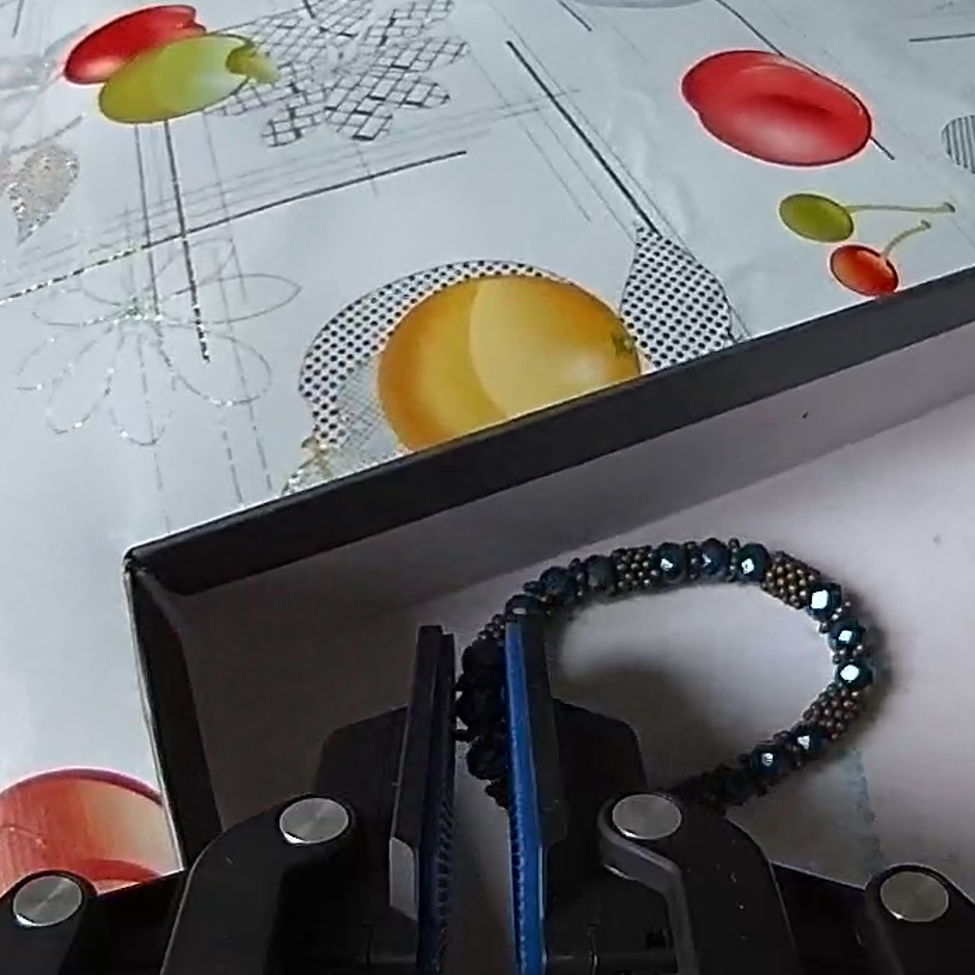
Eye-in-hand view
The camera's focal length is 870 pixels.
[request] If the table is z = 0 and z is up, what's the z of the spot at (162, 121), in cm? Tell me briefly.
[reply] Its height is 0.0 centimetres.
